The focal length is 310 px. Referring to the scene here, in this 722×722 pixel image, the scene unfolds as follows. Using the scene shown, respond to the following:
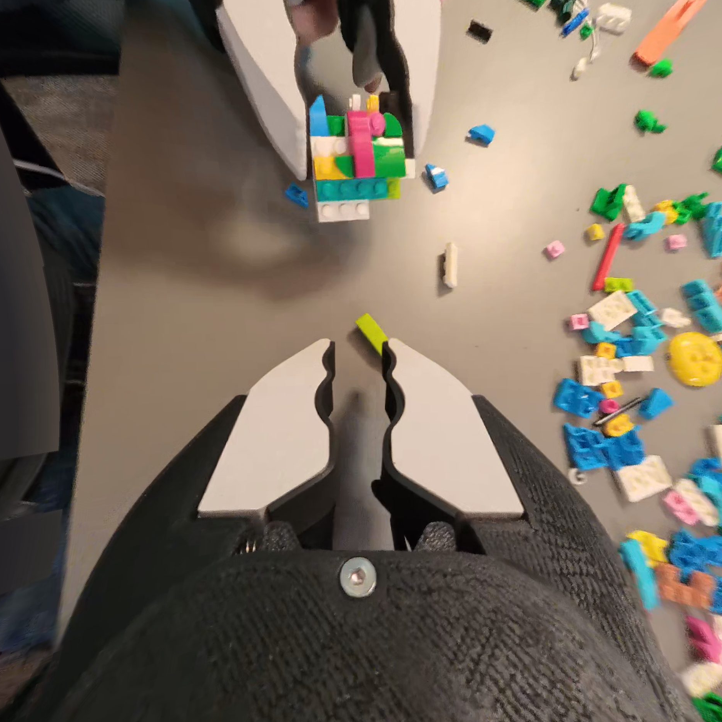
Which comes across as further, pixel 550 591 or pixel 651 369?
pixel 651 369

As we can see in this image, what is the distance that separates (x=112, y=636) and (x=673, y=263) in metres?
0.292

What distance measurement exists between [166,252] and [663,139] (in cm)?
32.4

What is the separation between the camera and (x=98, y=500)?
13.9 cm

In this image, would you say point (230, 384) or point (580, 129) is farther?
point (580, 129)

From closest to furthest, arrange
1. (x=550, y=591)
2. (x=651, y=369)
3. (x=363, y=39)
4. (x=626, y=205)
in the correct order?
1. (x=550, y=591)
2. (x=363, y=39)
3. (x=651, y=369)
4. (x=626, y=205)

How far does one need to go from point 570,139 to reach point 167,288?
10.36 inches

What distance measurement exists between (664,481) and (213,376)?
0.240 meters

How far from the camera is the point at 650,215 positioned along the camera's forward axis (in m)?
0.191

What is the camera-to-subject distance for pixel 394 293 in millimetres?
173

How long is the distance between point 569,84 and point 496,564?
0.298 m

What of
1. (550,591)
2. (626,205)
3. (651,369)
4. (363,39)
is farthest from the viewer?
(626,205)

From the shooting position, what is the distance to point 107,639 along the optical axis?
0.045 m

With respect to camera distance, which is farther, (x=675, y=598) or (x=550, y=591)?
(x=675, y=598)

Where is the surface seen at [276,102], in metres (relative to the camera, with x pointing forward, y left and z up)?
(0.118, 0.033, 0.098)

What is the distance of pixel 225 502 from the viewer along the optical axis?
63 millimetres

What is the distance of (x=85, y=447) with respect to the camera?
0.469 feet

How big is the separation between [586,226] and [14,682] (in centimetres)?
111.0

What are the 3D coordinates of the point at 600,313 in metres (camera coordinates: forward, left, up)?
(0.178, -0.137, 0.027)

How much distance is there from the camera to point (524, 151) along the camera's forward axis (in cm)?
19.8

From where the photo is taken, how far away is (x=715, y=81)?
0.225 meters

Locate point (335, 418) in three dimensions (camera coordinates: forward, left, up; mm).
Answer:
(157, 13, -30)

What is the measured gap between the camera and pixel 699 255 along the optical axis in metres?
0.197
